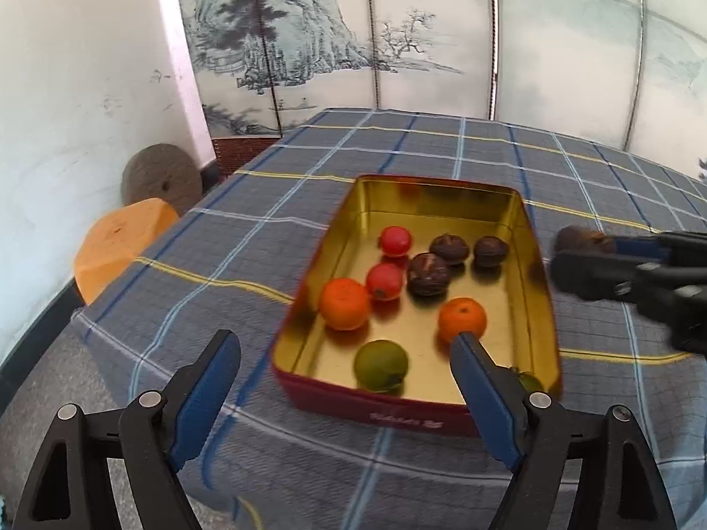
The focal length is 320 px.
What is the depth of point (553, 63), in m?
0.679
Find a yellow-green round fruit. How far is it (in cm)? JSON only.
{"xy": [381, 363], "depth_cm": 18.7}
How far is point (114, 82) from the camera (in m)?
1.064
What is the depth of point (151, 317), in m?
0.269
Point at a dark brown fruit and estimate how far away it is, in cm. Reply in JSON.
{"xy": [426, 274], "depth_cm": 25.6}
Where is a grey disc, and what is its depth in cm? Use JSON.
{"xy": [162, 171], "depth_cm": 138.5}
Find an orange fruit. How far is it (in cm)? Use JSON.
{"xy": [343, 299], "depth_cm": 23.0}
